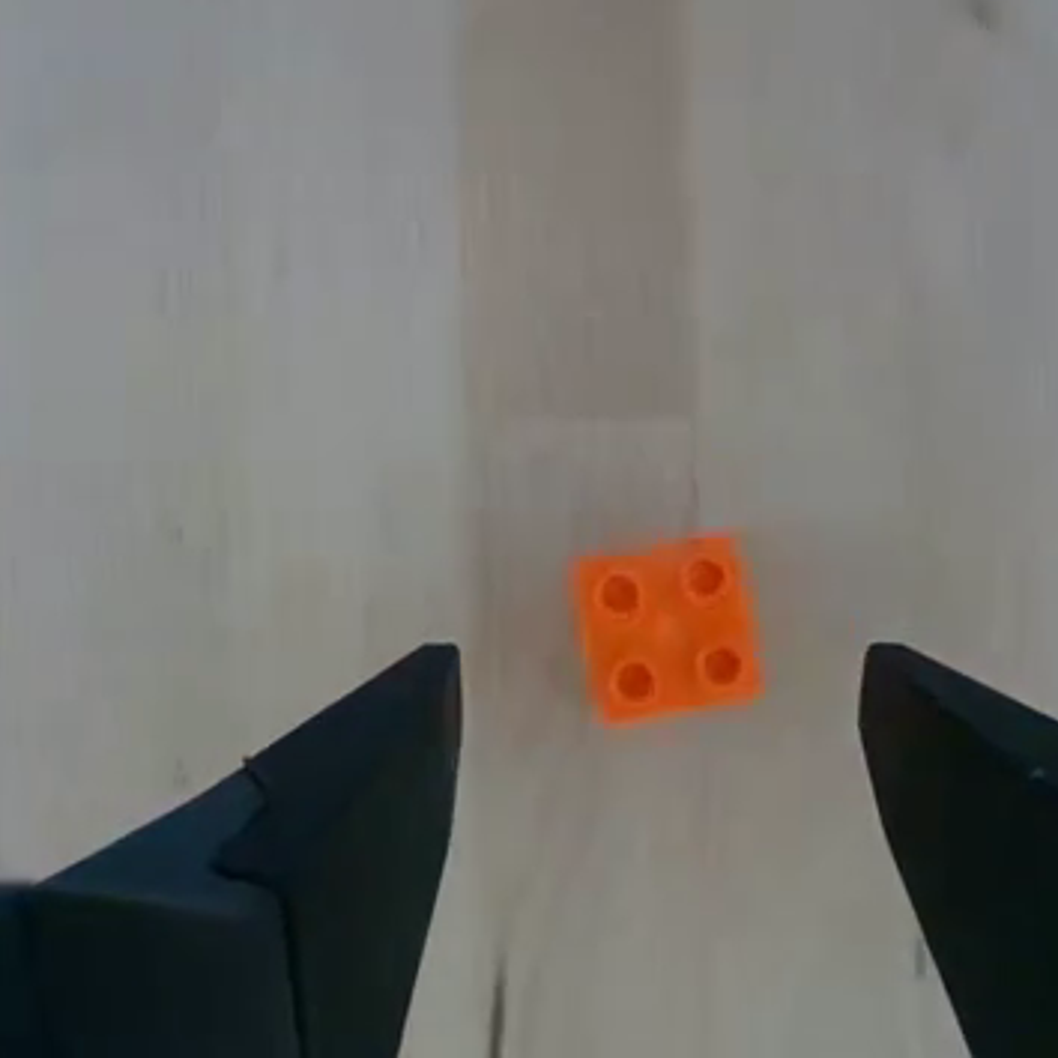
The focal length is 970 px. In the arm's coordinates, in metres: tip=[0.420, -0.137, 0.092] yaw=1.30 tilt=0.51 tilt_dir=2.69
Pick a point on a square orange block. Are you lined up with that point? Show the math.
Square orange block: at (667, 629)
Spot straight below the gripper: (585, 693)
Gap right in the image ≈ 0.015 m
Gap up in the image ≈ 0.012 m
Image right, in the arm's axes = (cos(yaw), sin(yaw)) = (cos(1.30), sin(1.30)) = (0.267, 0.964)
Image up, in the arm's axes = (-sin(yaw), cos(yaw)) = (-0.964, 0.267)
Move = gap right · image right + gap up · image up = 0.015 · (0.267, 0.964) + 0.012 · (-0.964, 0.267) = (-0.008, 0.018) m
New position = tip + move = (0.420, -0.137) + (-0.008, 0.018) = (0.412, -0.119) m
Length of the move = √((-0.008)² + 0.018²) = 0.01970 m
Lined up (within 0.02 m)? 0.01970 < 0.02, so yes
